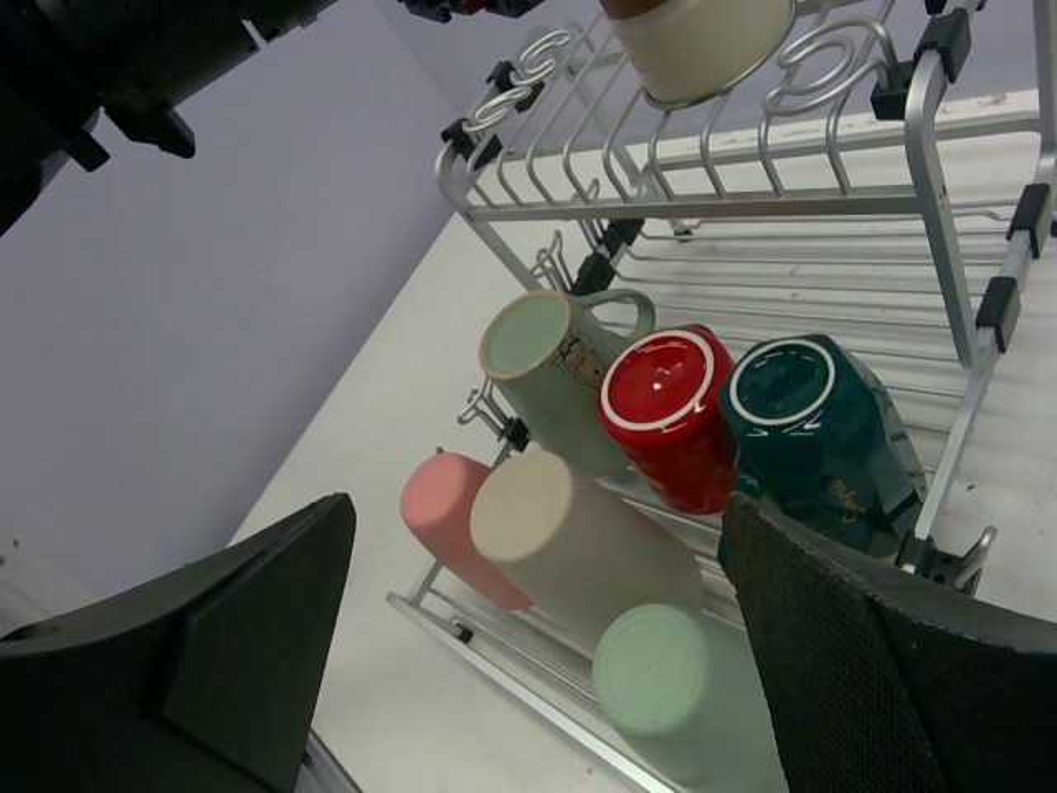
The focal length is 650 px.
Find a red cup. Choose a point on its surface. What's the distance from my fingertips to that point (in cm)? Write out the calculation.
Where the fingertips would meet: at (535, 485), depth ≈ 14.9 cm
Red cup: at (658, 400), depth ≈ 35.6 cm
Forward = object depth − fingertip depth = 35.6 − 14.9 = 20.7 cm
Right of the fingertips ≈ 6.5 cm
Down from the fingertips ≈ -2.1 cm
Total distance = √(forward² + right² + down²) = √(20.7² + 6.5² + (-2.1)²) = 21.8 cm
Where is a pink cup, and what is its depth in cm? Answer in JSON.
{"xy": [441, 488], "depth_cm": 38.2}
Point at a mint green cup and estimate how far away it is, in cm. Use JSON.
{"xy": [549, 354], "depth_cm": 39.6}
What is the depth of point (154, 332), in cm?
74.9
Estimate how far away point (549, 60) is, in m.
0.42
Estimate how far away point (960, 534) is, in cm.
35.4
